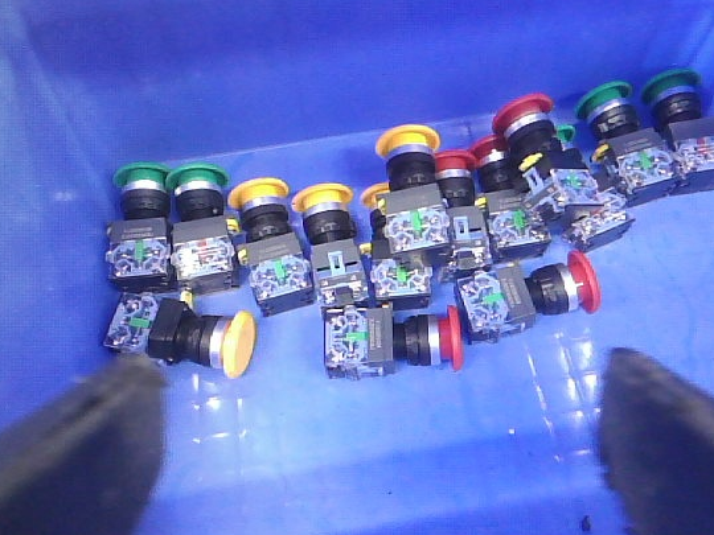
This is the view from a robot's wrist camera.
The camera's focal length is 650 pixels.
Input: how far apart the point at [697, 284] and the point at [204, 27]
In inches, please. Round it.
Output: Approximately 13 inches
Input: Please tell me the depth of the point at [448, 403] as seen from the camera. In inches, please. Round it.
Output: Approximately 15 inches
Input: Where along the depth axis is the point at [636, 50], counting from the camera? In inches, please. Round it.
Output: Approximately 16 inches
Input: Which would the camera see as farther away: the point at [357, 204] or the point at [109, 57]?
Output: The point at [357, 204]
Input: What's the camera's distance to the point at [204, 27]? In inches, please. Round it.
Output: Approximately 14 inches
Input: Report the depth value at the point at [697, 284]. In inches, please. Round it.
Output: Approximately 15 inches
Input: Judging from the image, how far is the point at [357, 204] from the point at [636, 50]? In inches, please. Round it.
Output: Approximately 8 inches
